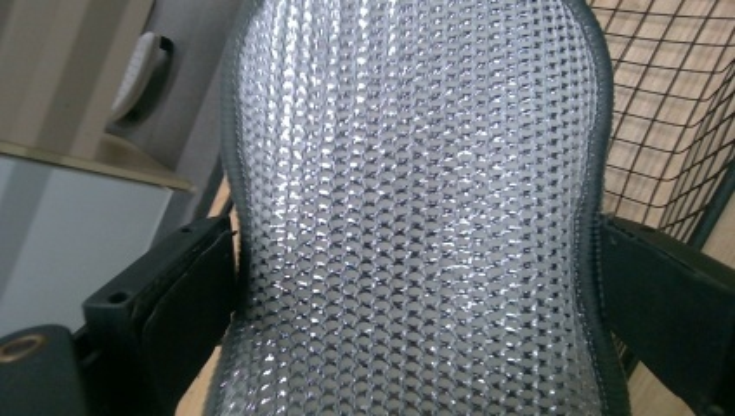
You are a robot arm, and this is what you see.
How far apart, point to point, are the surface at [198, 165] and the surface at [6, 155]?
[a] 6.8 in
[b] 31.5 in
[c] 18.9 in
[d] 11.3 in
c
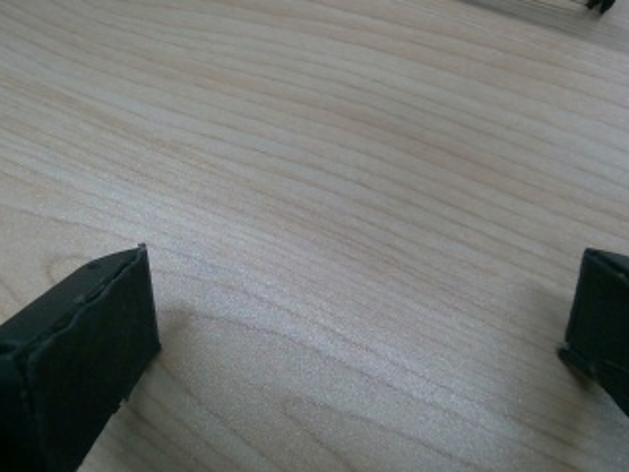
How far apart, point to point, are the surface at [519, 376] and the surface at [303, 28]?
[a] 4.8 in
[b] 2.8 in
a
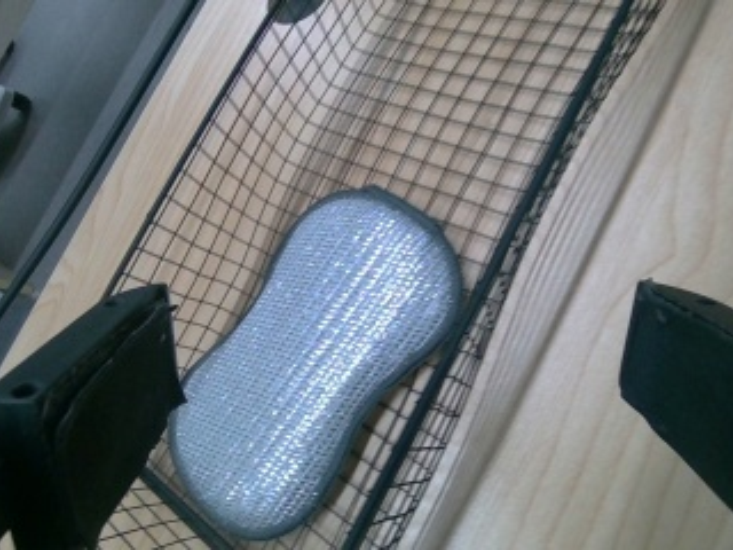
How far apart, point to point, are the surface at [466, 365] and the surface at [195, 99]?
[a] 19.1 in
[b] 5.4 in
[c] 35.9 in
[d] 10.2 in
d
